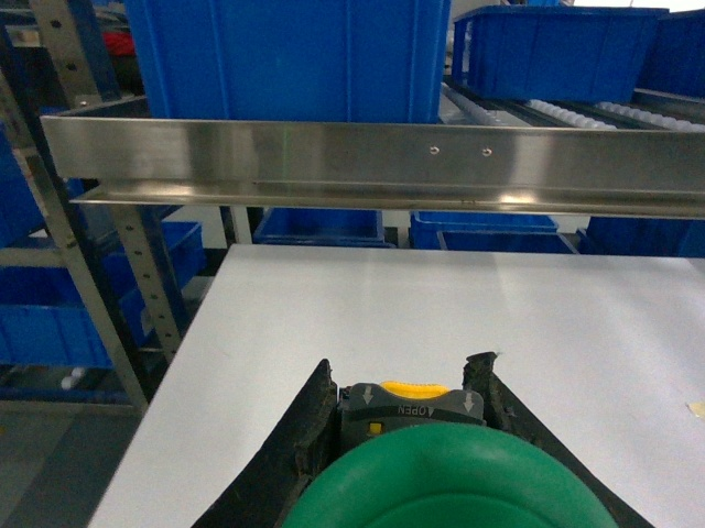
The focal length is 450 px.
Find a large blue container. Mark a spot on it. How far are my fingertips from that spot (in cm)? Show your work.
Where the fingertips would meet: pixel (401, 374), depth ≈ 10.1 cm
Large blue container: pixel (243, 59), depth ≈ 45.7 cm
Ahead = object depth - fingertip depth = 45.7 - 10.1 = 35.6 cm
Right of the fingertips ≈ -12.9 cm
Down from the fingertips ≈ -24.3 cm
Total distance = √(ahead² + right² + down²) = √(35.6² + (-12.9)² + (-24.3)²) = 45.0 cm
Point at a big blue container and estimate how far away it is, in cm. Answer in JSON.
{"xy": [674, 68], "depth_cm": 90.0}
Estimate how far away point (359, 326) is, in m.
0.487
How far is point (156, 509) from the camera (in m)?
0.333
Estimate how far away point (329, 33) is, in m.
0.440
